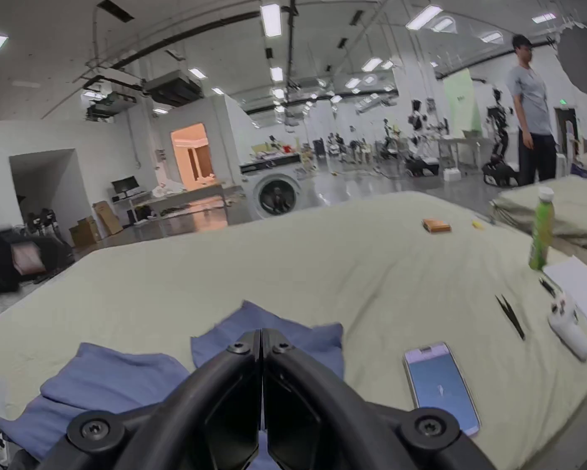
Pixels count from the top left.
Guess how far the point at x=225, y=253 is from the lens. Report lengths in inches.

32.7in or so.

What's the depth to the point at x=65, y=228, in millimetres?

Its depth is about 4262mm.

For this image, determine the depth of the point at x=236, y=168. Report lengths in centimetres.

Depth: 683.2cm.

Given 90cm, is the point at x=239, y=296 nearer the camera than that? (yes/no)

Yes.

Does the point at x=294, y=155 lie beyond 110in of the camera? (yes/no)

No.

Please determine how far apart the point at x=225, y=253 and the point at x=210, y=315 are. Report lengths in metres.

roughly 0.365m

